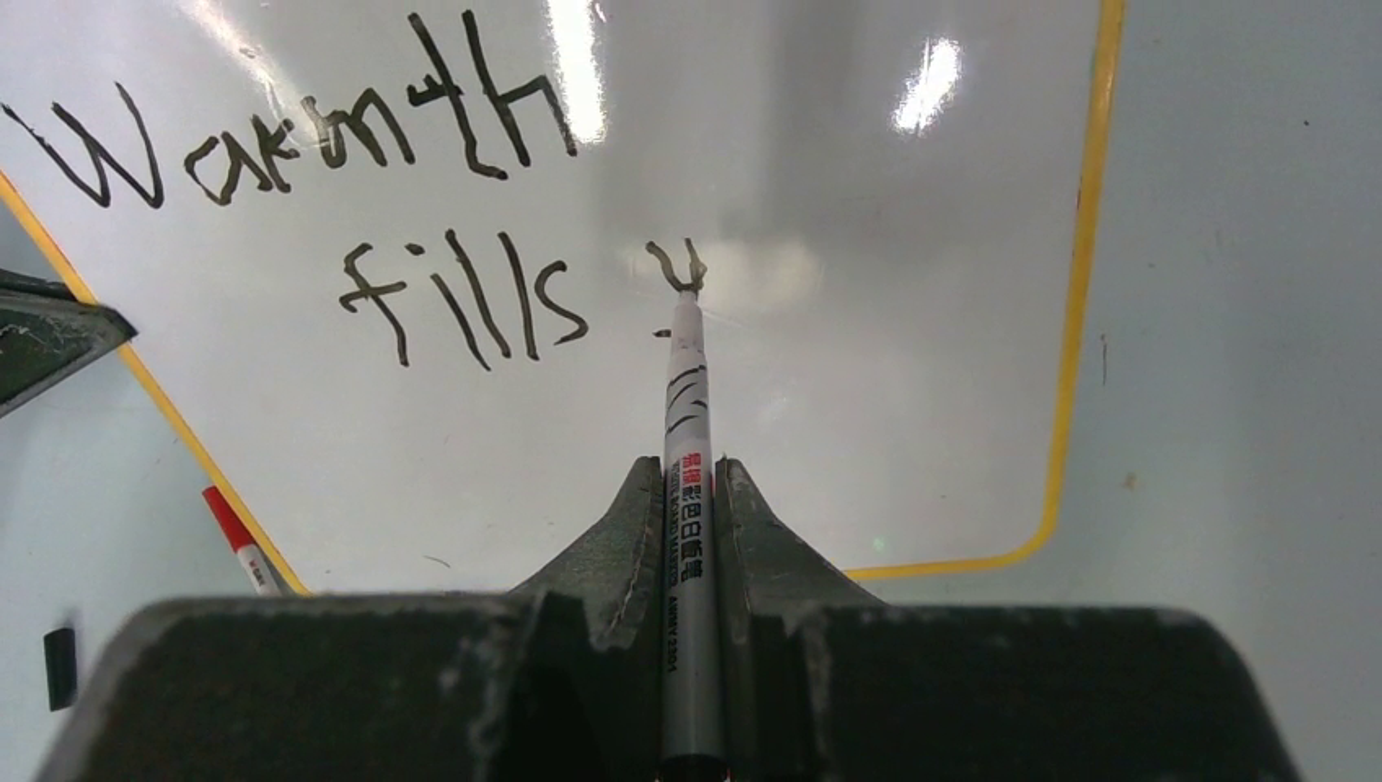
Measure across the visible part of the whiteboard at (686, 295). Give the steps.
Physical size ≈ 35.4 cm
Opposite edges: (85, 295), (1082, 295)
Size in pixels = 1082 − 85 = 997 px
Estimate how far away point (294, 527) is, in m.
0.31
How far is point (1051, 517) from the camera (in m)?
0.29
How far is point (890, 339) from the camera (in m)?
0.25
